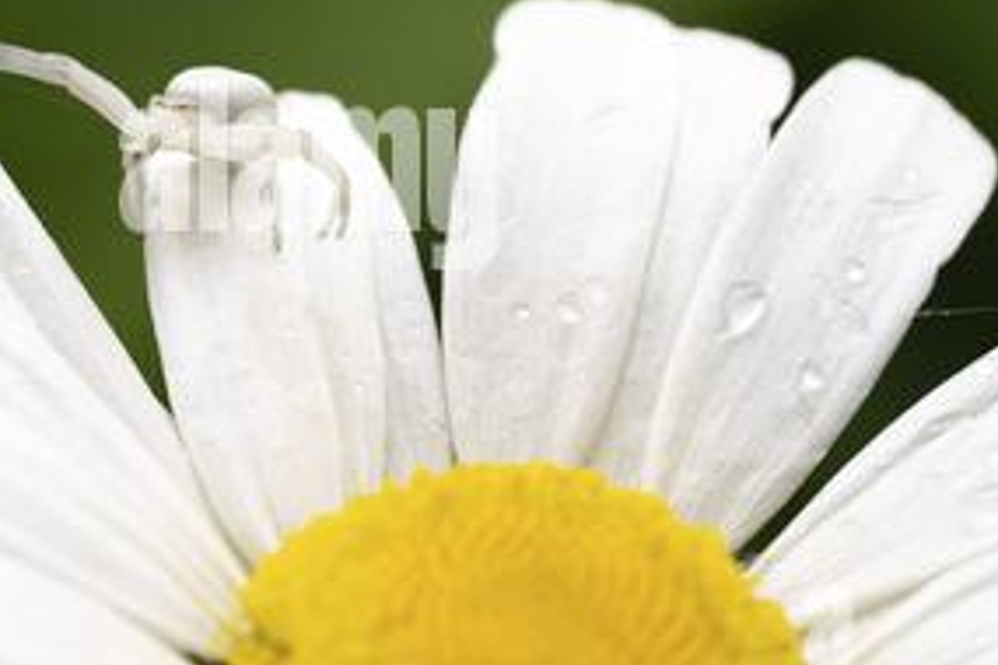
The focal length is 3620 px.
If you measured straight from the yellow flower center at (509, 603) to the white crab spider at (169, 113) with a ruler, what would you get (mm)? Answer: 25
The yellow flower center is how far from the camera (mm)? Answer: 111
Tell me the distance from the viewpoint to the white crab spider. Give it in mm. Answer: 127
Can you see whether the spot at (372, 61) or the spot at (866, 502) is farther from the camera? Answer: spot at (372, 61)
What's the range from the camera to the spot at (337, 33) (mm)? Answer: 155
